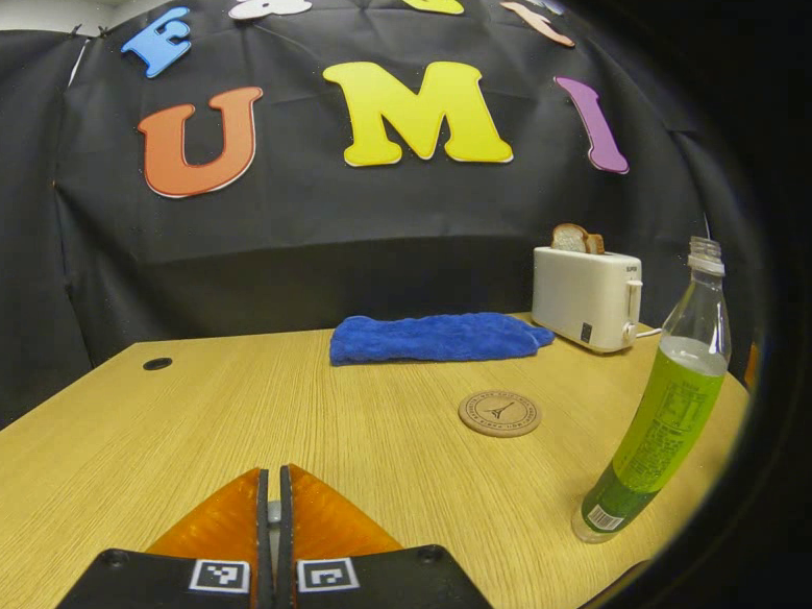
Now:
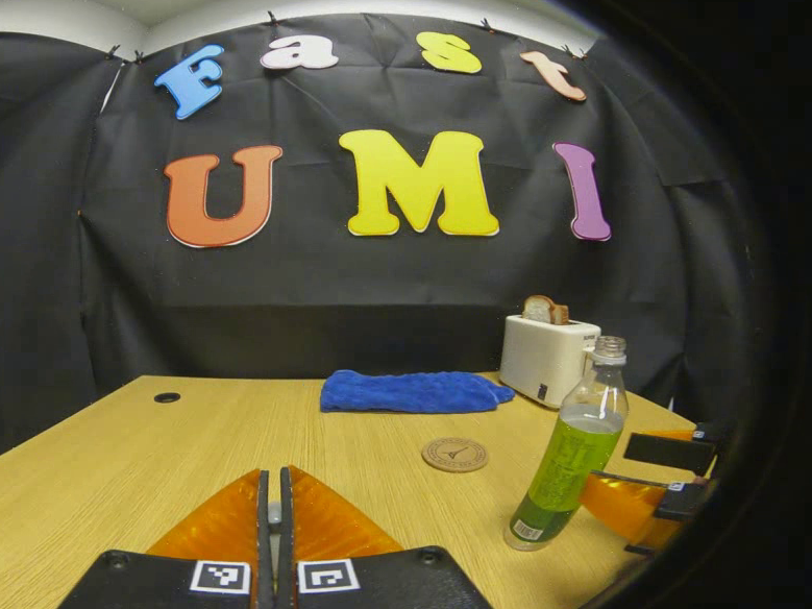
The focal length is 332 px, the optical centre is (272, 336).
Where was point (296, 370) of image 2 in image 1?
[301, 321]
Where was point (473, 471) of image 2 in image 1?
[525, 435]
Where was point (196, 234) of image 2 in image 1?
[177, 183]
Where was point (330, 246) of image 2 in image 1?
[326, 180]
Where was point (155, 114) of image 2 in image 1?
[124, 78]
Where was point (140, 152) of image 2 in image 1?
[111, 116]
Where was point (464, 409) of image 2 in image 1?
[500, 354]
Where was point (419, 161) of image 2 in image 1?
[415, 89]
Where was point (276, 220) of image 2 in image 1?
[263, 159]
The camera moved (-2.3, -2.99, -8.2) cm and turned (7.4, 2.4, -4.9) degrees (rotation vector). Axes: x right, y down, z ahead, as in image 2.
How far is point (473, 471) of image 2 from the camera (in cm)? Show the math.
Same point in image 1: (525, 435)
Lens distortion: too large to triangulate
Depth ≈ 30.1 cm
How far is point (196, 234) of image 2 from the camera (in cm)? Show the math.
Same point in image 1: (177, 183)
Lens distortion: too large to triangulate
Depth ≈ 76.7 cm
